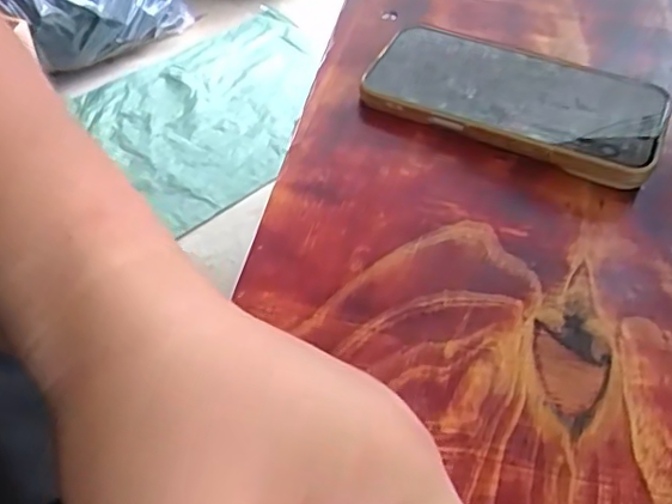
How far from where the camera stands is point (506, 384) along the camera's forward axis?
251 millimetres

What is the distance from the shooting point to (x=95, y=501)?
134 mm

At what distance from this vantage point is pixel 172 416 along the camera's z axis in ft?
0.45

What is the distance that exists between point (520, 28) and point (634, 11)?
0.08m

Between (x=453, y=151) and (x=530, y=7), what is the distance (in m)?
0.16

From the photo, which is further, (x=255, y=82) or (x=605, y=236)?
(x=255, y=82)

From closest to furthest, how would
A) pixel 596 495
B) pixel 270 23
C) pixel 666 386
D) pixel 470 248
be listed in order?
1. pixel 596 495
2. pixel 666 386
3. pixel 470 248
4. pixel 270 23

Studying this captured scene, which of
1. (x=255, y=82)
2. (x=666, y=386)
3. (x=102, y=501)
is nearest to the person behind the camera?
(x=102, y=501)

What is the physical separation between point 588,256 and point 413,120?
0.359 ft

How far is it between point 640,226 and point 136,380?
0.25 meters

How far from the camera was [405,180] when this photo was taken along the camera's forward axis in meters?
0.32

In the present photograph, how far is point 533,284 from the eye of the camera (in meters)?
0.28

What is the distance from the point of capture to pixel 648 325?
271 mm

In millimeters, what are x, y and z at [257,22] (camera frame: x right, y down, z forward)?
(-195, -573, 1695)

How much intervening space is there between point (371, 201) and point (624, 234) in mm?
116

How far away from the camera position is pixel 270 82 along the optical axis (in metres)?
1.43

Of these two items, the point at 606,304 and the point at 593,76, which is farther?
the point at 593,76

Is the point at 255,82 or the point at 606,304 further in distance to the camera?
the point at 255,82

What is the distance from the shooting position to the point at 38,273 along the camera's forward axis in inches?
5.87

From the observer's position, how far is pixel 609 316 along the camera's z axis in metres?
0.28

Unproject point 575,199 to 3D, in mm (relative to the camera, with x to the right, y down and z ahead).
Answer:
(113, -25, 318)

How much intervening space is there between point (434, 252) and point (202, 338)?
0.16 m

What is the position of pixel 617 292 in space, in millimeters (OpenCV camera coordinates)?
(118, 17, 283)
